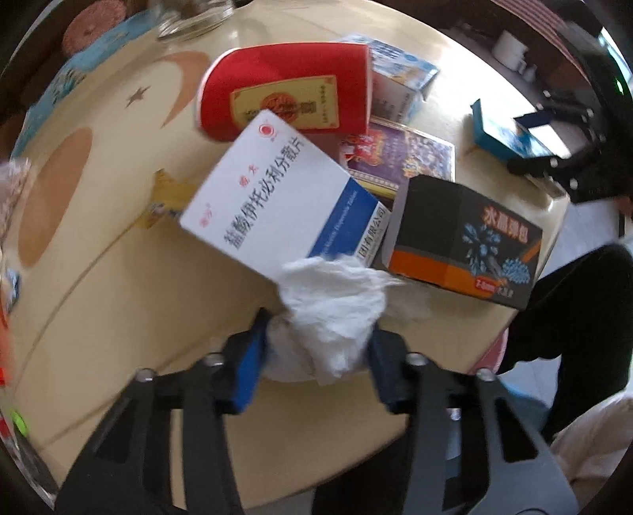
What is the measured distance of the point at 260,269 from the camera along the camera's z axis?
89mm

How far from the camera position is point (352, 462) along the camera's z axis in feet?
0.34

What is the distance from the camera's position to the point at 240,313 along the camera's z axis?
128 mm

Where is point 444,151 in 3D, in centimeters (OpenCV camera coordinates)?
(8.4, -6.8, 13.4)

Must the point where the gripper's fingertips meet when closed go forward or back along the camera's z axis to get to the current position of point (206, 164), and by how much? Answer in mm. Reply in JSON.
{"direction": "forward", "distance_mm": 21}

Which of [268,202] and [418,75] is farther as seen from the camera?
[418,75]

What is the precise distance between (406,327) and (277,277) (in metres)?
0.08

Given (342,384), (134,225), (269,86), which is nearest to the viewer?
(269,86)

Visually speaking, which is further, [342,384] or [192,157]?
[192,157]

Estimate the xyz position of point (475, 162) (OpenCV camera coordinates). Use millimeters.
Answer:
(130, -76, 158)

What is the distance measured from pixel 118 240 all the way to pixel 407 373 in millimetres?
198

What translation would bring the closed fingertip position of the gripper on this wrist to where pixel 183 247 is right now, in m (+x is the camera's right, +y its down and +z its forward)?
(-0.083, -0.040, 0.006)

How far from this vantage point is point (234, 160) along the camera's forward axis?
3.27 inches

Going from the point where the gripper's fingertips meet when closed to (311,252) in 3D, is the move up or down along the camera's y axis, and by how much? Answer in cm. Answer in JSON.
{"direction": "up", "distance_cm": 3.6}

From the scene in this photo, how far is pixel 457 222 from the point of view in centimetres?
9.8

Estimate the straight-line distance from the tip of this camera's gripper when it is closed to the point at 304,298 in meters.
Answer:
0.04

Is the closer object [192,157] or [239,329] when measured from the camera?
[239,329]

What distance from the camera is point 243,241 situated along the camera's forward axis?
0.281 ft

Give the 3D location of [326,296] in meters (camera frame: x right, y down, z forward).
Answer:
(0.004, 0.016, 0.097)

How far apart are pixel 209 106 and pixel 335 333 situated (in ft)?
0.40

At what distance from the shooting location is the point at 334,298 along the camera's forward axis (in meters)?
0.10

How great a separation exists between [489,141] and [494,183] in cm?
3.6

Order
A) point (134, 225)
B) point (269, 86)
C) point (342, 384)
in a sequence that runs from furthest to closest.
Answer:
point (134, 225) → point (342, 384) → point (269, 86)

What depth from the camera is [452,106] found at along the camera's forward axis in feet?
0.57

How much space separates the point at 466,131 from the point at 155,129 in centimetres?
28.2

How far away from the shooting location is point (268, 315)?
11.3cm

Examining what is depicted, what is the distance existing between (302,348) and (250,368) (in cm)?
2.5
